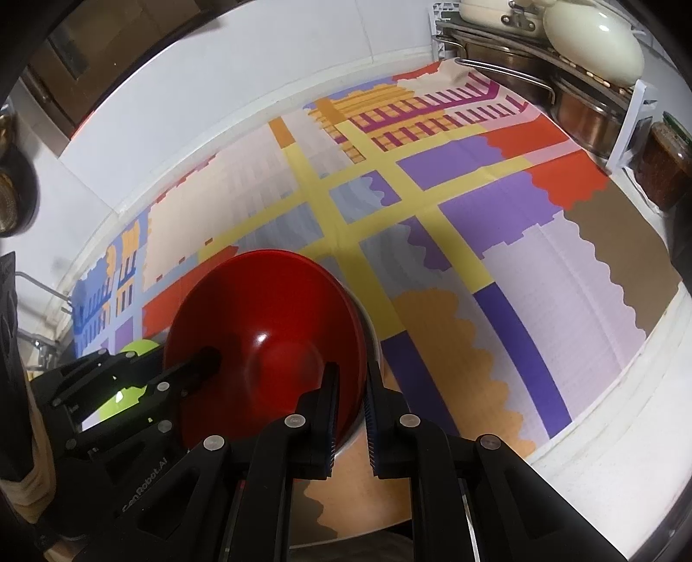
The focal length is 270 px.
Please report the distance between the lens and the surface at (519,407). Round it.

Estimated at 15cm.

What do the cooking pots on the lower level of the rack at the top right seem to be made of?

Shiny metal

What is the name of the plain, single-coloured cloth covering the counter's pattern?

The cloth isn't plain; it's multicoloured and patterned.

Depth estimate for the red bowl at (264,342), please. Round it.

It's 15cm away.

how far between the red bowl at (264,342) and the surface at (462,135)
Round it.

roughly 32cm

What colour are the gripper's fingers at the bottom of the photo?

The gripper's fingers are black.

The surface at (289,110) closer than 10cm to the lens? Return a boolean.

False

